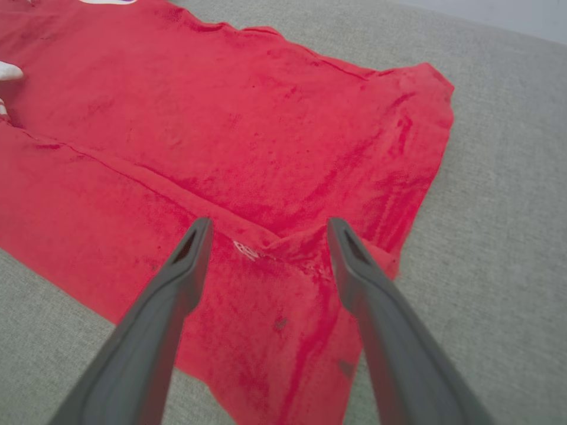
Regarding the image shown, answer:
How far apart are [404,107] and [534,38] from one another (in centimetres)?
19.5

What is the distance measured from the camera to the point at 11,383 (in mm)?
144

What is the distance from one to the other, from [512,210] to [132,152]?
243 millimetres

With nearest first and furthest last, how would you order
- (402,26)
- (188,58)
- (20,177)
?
(20,177)
(188,58)
(402,26)

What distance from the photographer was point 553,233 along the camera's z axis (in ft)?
0.564

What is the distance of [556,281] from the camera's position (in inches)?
6.31

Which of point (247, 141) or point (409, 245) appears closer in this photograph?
point (409, 245)

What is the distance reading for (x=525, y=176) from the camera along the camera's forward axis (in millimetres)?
188

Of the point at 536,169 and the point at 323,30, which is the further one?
the point at 323,30

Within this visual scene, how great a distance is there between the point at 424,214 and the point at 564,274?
0.080 m

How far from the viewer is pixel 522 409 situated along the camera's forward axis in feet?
0.448

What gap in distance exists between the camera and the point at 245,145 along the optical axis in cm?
19.1

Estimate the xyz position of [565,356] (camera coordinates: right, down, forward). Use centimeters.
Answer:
(14.1, 7.2, 14.5)

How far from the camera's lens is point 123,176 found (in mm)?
177

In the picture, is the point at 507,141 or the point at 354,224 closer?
the point at 354,224

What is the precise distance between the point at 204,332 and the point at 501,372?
14.7 cm

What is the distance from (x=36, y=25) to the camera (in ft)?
0.838

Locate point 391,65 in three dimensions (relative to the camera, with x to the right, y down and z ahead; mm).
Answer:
(86, -117, 233)

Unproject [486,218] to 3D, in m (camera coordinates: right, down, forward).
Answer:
(0.119, 0.003, 0.174)

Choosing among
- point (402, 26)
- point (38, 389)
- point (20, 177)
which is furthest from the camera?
point (402, 26)

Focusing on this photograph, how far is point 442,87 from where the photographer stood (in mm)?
199

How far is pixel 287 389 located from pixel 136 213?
127 mm

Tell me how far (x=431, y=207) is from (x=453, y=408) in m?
0.140
